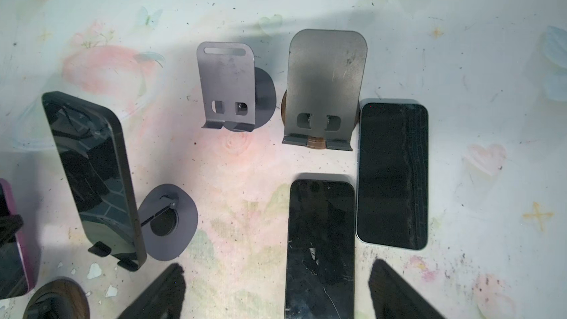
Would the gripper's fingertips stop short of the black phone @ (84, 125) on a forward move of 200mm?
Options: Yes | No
No

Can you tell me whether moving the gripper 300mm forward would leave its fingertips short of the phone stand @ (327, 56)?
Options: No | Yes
No

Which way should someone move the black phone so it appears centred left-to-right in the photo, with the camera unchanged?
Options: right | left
right

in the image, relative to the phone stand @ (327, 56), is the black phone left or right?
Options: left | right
left

